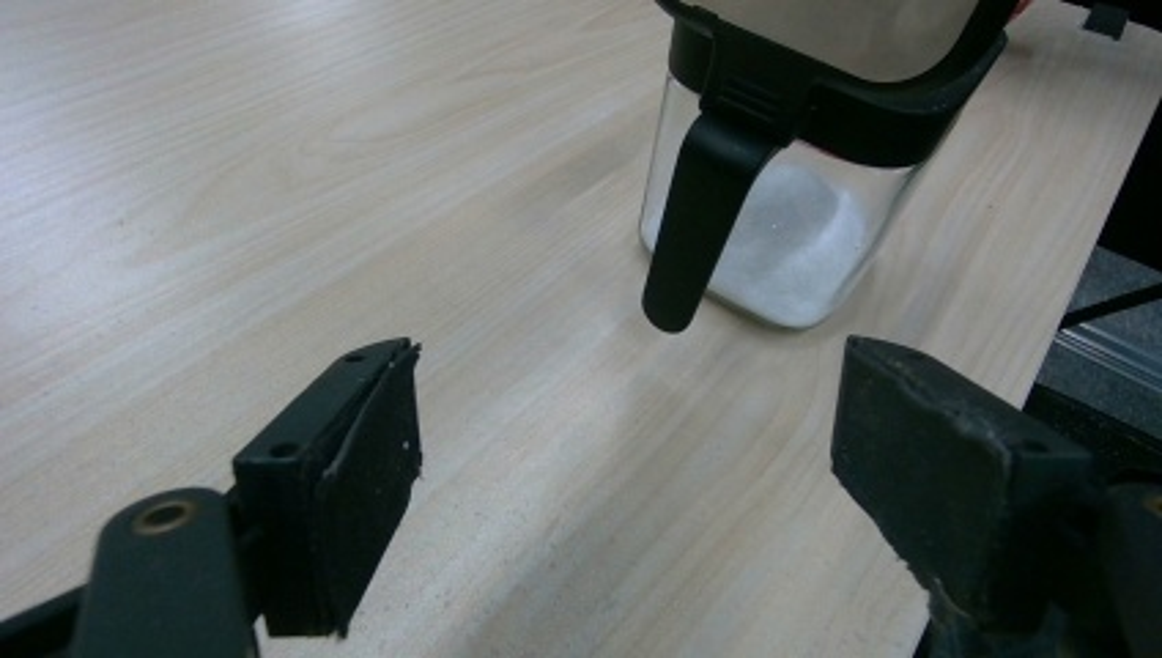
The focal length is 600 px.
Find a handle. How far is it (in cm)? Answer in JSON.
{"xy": [727, 152], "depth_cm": 13.1}
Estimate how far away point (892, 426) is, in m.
0.085
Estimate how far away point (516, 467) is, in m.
0.160
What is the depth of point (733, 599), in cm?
14.3
